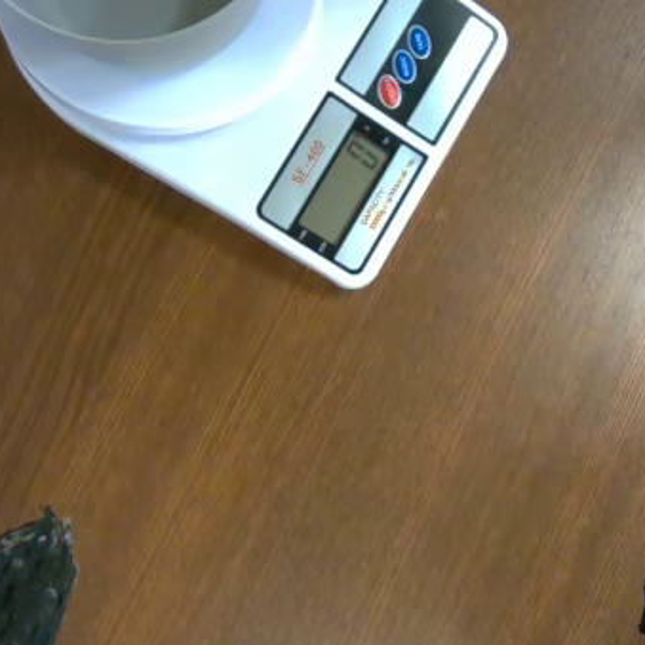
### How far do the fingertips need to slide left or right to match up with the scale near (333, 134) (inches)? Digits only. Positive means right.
-0.7

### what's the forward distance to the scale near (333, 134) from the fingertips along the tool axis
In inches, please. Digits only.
9.0

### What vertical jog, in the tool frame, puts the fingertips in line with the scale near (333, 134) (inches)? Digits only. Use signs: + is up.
1.3

